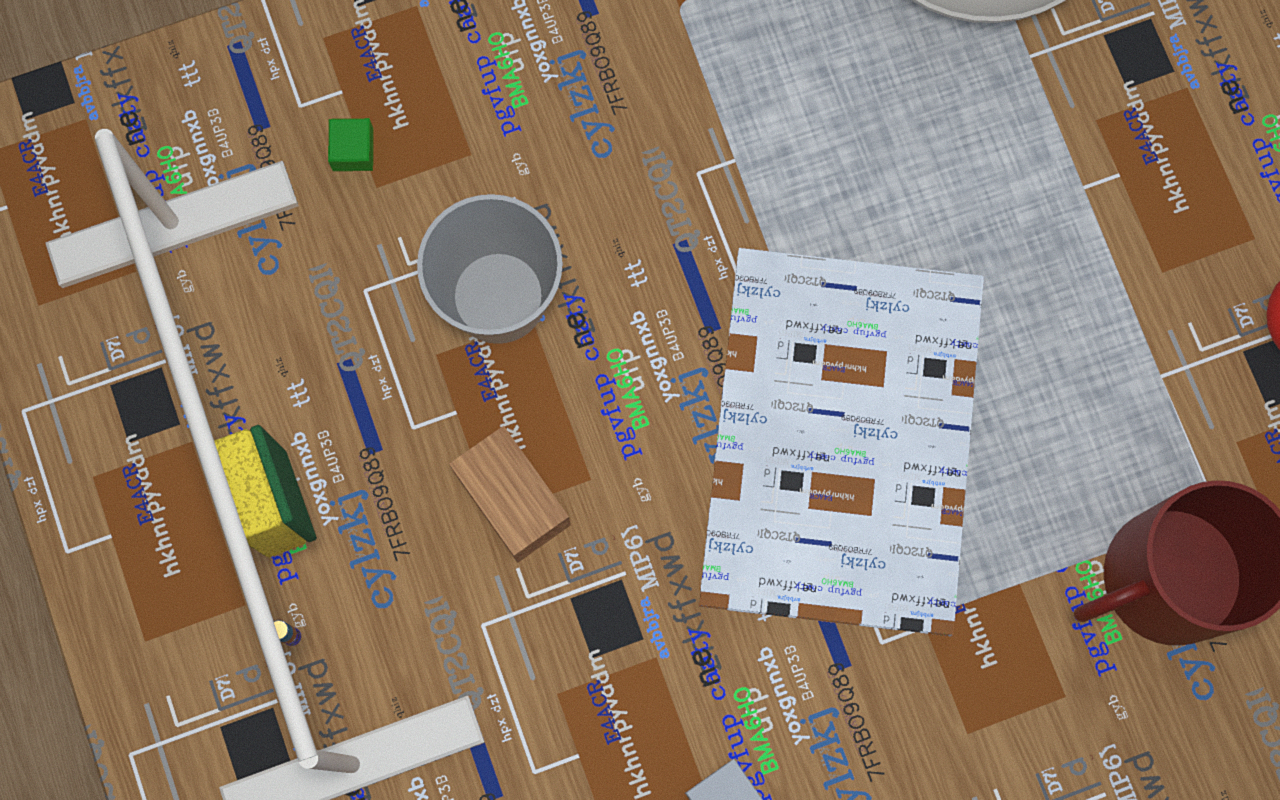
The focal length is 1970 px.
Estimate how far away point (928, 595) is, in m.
1.219
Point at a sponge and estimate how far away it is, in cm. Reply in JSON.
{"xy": [265, 491], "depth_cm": 107.8}
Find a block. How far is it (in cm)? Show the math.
Location: (510, 494)
Edges: (476, 445), (545, 542)
Size in pixels = sqrt((545 - 476)^2 + (542 - 445)^2) = 119 px
Actual size ≈ 7.4 cm
Distance = focal length * actual size / size in pixels = 1970 * 7.4 / 119 = 122.5 cm
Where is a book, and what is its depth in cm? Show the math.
Location: (843, 442)
Edges: (825, 621), (865, 262)
Size in pixels = sqrt((865 - 825)^2 + (621 - 262)^2) = 361 px
Actual size ≈ 23.1 cm
Distance = focal length * actual size / size in pixels = 1970 * 23.1 / 361 = 126.1 cm
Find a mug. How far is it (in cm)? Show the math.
Location: (1194, 565)
Edges: (1177, 493), (1177, 645)
Size in pixels = 645 - 493 = 152 px
Actual size ≈ 9.1 cm
Distance = focal length * actual size / size in pixels = 1970 * 9.1 / 152 = 117.9 cm
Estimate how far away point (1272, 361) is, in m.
1.262
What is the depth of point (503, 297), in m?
1.265
